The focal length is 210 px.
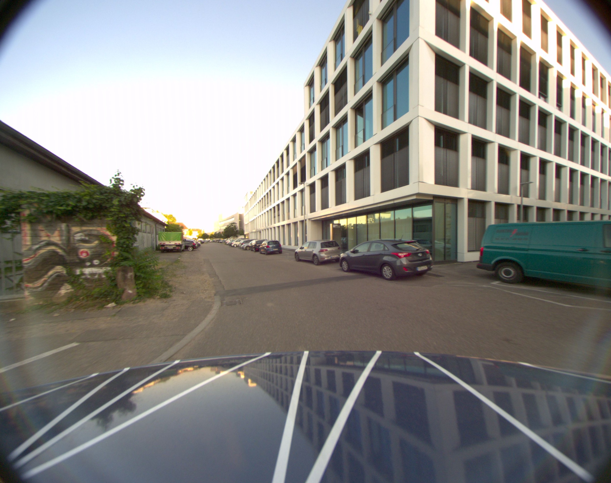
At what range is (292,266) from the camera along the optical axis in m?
13.1

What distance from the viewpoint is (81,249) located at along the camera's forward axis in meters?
4.75

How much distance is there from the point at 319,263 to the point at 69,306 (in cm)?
981

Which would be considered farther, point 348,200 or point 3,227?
point 348,200

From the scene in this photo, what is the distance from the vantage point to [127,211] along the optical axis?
16.5 feet

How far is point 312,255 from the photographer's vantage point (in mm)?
13072

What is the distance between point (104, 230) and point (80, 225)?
0.41 m

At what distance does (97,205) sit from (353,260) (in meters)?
8.26

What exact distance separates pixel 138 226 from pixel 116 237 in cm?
50

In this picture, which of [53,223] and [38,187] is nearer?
[53,223]

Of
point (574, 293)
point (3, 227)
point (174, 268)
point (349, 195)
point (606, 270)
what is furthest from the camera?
point (349, 195)

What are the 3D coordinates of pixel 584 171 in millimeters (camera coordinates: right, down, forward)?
(24316, -6325, 18747)

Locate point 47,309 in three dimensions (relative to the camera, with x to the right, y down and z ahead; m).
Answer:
(-5.45, 1.37, 4.52)

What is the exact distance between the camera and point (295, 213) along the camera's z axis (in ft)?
88.9

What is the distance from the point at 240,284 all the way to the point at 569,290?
10.7 meters

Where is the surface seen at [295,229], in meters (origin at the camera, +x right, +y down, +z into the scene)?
(-1.36, -1.86, 27.18)

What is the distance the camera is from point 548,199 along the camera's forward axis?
52.3ft

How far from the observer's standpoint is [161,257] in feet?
58.5

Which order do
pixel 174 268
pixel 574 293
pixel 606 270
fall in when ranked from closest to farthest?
pixel 606 270 < pixel 574 293 < pixel 174 268

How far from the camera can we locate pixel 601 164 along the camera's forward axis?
2174 centimetres

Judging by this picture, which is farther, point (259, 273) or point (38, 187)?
point (259, 273)

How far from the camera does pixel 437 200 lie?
10622mm

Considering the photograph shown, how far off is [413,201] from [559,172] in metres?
16.9
